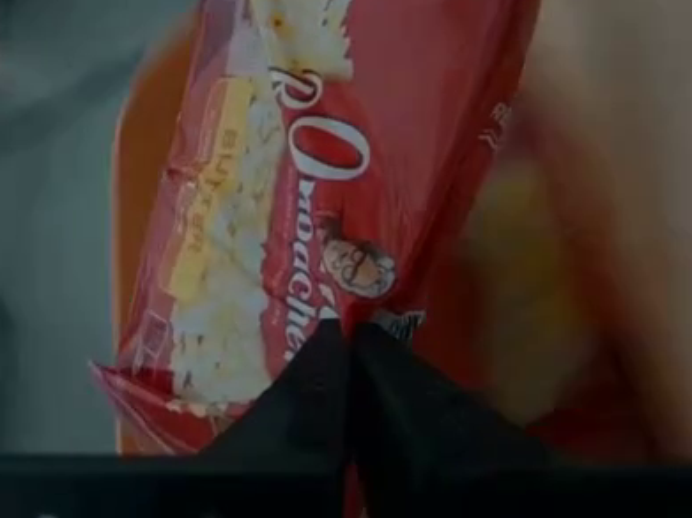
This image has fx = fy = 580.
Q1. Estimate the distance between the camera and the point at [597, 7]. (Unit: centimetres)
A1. 27.6

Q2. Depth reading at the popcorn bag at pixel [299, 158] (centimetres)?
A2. 12.0

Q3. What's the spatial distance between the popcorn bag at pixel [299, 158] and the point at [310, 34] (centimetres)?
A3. 2.7

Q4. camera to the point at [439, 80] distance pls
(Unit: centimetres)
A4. 10.9

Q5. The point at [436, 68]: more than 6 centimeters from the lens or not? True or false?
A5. true

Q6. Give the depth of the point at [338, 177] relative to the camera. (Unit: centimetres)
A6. 11.6

